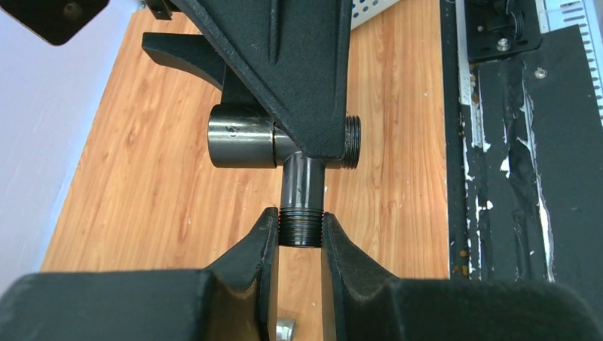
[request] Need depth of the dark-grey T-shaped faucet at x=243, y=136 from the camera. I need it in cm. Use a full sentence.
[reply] The dark-grey T-shaped faucet at x=243, y=136 lies at roughly 14 centimetres from the camera.
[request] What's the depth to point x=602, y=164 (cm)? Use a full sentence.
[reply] Relative to the camera, point x=602, y=164 sits at a depth of 28 centimetres.
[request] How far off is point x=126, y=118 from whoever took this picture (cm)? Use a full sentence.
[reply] Measured from the camera, point x=126, y=118 is 66 centimetres away.
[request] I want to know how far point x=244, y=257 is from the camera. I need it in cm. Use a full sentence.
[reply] Looking through the camera, point x=244, y=257 is about 9 centimetres away.
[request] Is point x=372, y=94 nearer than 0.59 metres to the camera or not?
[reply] Yes.
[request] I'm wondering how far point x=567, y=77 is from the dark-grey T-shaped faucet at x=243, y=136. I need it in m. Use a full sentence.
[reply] Point x=567, y=77 lies at a distance from the dark-grey T-shaped faucet at x=243, y=136 of about 0.35 metres.
